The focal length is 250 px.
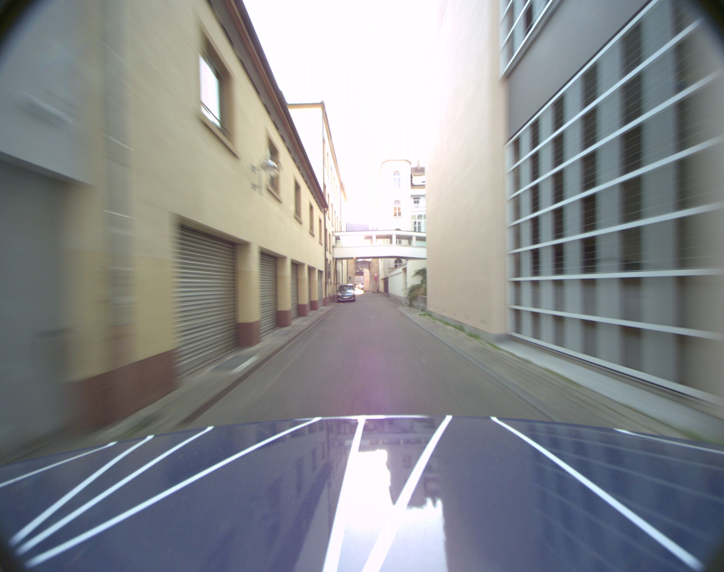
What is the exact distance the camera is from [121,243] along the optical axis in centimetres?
324

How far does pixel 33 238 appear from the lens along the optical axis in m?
2.53

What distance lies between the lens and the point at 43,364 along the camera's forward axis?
251 cm

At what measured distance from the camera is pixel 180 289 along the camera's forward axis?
4.88 meters

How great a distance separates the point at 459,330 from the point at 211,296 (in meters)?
6.72

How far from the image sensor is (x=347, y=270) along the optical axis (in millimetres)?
46917

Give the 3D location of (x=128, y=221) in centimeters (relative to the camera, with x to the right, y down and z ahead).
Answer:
(-308, -89, 333)

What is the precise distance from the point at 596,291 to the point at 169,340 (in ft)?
21.0

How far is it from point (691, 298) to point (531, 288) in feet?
7.53

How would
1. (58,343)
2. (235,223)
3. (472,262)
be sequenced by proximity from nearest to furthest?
(58,343) < (235,223) < (472,262)

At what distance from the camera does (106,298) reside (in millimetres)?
2910

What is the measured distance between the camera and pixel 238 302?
6878mm

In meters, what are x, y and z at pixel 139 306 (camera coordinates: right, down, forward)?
(-3.06, 0.25, 3.47)

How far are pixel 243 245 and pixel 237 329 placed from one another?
2266 mm

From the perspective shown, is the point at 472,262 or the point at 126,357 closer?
the point at 126,357

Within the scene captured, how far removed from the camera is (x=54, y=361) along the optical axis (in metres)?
2.67

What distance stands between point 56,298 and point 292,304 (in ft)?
32.5

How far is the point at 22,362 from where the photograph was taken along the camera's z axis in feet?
7.99

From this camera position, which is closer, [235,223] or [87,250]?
[87,250]

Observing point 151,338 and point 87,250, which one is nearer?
point 87,250

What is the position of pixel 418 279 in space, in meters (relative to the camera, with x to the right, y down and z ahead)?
(3.60, -0.61, 16.66)

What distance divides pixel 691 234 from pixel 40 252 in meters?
6.59

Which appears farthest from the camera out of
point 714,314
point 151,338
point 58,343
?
point 151,338
